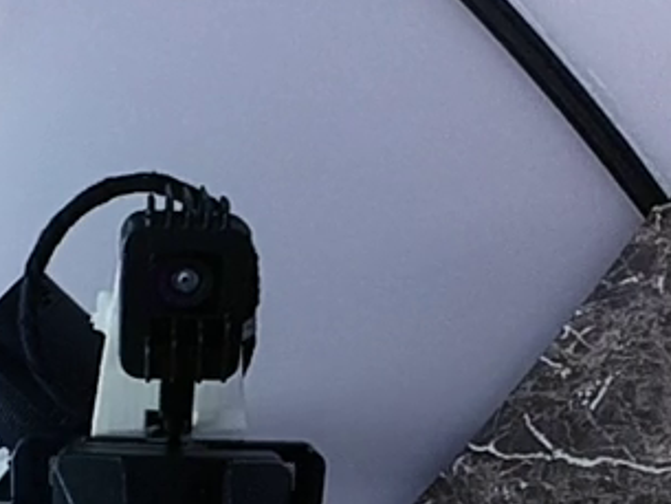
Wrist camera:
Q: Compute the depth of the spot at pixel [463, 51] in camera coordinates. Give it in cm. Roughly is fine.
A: It's 81 cm away.
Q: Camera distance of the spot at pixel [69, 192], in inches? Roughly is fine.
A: Its depth is about 27 in.
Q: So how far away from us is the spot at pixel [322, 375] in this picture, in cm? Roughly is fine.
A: That's 75 cm.
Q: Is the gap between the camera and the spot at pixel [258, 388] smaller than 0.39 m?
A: Nope
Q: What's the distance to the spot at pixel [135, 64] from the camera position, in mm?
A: 710 mm.
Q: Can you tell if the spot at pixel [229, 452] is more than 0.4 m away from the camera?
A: Nope
